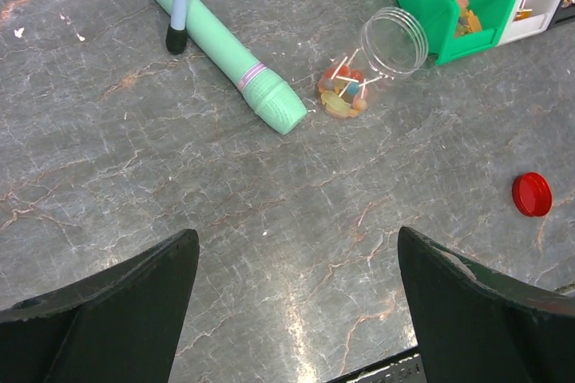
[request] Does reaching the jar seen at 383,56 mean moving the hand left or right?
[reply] Right.
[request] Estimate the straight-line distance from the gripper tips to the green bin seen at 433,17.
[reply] 400 millimeters.
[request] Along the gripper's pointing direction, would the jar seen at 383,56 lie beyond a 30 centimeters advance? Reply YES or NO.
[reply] NO.
